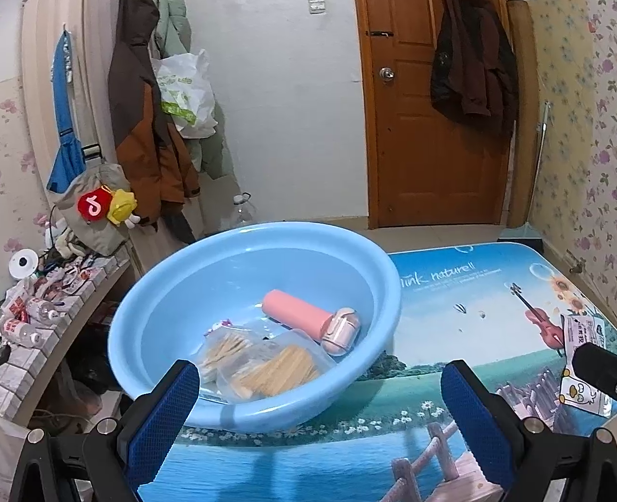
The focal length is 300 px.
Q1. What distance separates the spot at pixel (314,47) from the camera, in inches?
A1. Approximately 49.1 inches.

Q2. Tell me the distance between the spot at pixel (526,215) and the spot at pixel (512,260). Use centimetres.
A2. Approximately 138.6 centimetres.

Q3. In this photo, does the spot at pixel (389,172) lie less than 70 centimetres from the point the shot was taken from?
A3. No.

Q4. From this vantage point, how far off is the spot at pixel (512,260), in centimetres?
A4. Approximately 39.7 centimetres.

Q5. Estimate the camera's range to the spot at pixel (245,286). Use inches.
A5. Approximately 13.7 inches.

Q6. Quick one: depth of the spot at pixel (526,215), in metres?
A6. Approximately 1.387 metres.

